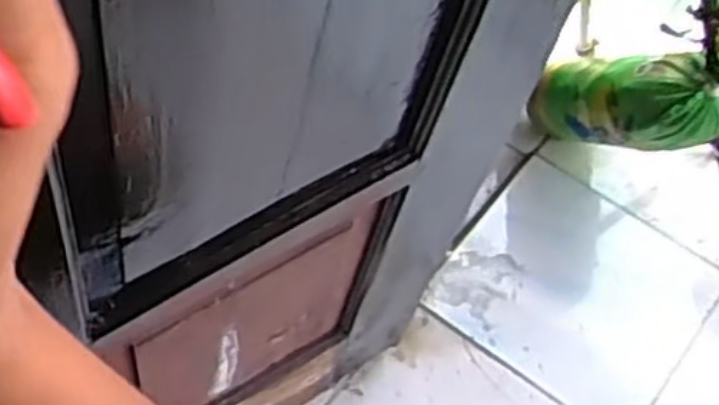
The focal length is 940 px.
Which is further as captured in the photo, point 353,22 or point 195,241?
point 195,241

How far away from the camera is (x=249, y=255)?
65.8 cm

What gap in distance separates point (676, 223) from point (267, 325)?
71.2 cm

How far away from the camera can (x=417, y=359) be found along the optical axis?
1139 mm

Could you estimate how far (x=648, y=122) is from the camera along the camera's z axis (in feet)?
3.618

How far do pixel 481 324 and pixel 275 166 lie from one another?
654 millimetres

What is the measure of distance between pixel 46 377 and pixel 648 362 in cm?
120.8

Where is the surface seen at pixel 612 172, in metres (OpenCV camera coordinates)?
(0.343, -0.039, 1.383)

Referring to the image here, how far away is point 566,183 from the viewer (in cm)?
133.2

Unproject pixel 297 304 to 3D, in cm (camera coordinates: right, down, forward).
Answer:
(-5.4, 8.8, 81.4)

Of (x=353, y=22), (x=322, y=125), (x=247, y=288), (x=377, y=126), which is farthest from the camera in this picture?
(x=247, y=288)

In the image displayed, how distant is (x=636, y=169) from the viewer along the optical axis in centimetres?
136.0

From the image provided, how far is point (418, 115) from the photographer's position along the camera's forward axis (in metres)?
0.660

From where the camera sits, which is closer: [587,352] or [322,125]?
[322,125]

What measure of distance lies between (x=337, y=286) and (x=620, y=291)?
2.039 feet

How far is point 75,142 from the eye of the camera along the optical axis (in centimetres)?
43.0

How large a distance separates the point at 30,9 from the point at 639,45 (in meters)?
1.453

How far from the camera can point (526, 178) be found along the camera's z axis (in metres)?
1.337

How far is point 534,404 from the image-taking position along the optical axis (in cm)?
112.3

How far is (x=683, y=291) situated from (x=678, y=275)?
2.2 cm

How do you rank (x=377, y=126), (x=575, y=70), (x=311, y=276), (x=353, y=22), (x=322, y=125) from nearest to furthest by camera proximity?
(x=353, y=22) → (x=322, y=125) → (x=377, y=126) → (x=311, y=276) → (x=575, y=70)

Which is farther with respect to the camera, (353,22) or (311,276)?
(311,276)

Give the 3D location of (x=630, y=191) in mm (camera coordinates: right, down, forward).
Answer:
(363, -13, 1365)
